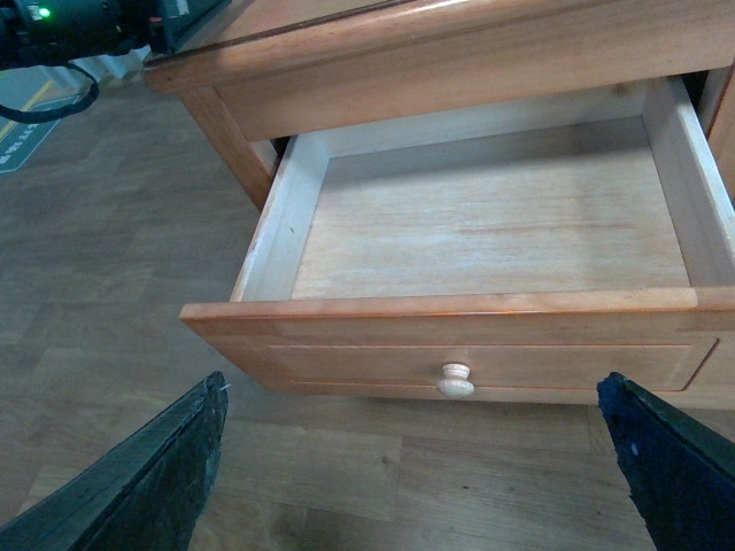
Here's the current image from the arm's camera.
Please report the distance between the lens and the drawer located at column 482, row 224. Use centimetres. Answer in a sentence.
Relative to the camera, the drawer located at column 482, row 224 sits at a depth of 42.1 centimeters.
I need to know which is nearer the camera, the surface at column 106, row 223 or the surface at column 279, row 297. Answer in a sentence.
The nearer to the camera, of the surface at column 106, row 223 and the surface at column 279, row 297, is the surface at column 279, row 297.
How far off is the surface at column 558, row 442 from whoever took this picture? Use centimetres. Answer in a sentence.
The depth of the surface at column 558, row 442 is 57.5 centimeters.
